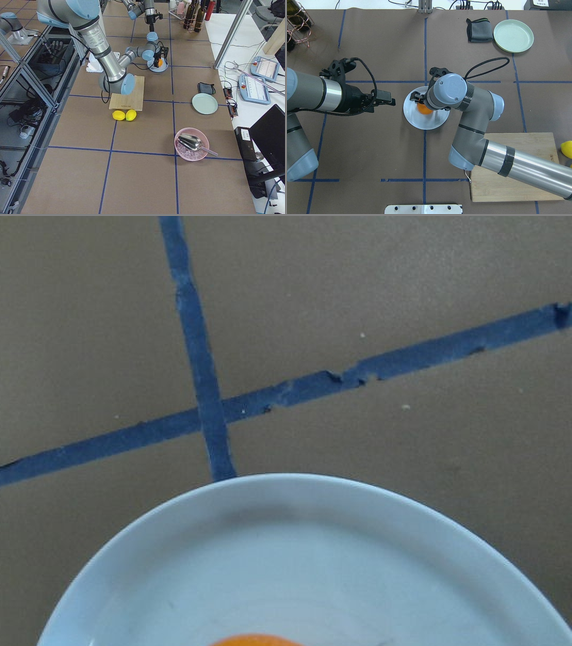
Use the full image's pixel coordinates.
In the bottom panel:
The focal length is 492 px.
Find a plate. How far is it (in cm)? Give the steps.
Position in the image: (317, 558)
Edges: (60, 601), (546, 601)
Size in the image = 546 - 60 = 486 px
Actual size ≈ 15.7 cm
Depth = focal length * actual size / size in the image = 492 * 15.7 / 486 = 15.9 cm
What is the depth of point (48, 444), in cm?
21.5
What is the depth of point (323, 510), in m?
0.17
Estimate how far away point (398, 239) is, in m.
0.19
